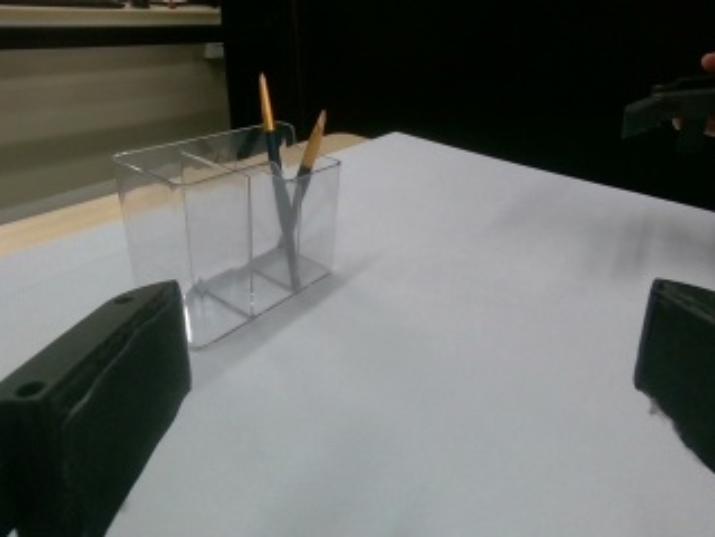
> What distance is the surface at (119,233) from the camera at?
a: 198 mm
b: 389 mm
b
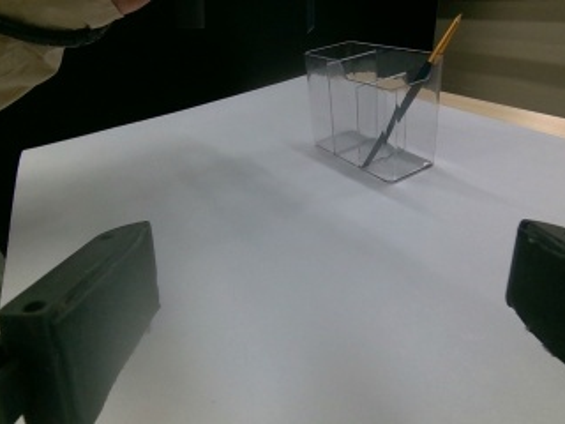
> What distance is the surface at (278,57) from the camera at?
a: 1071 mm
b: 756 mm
a
